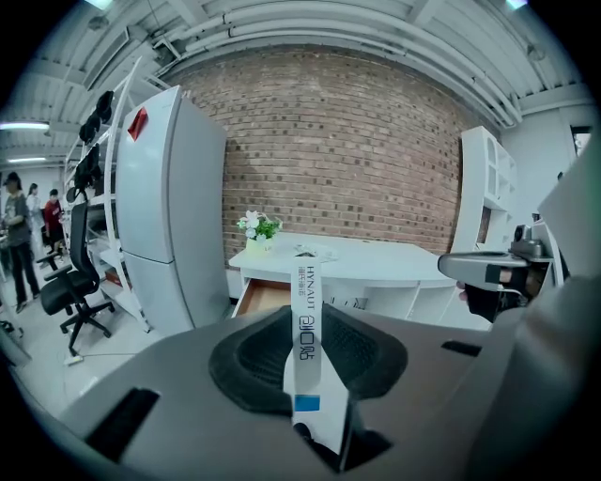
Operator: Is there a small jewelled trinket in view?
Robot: No
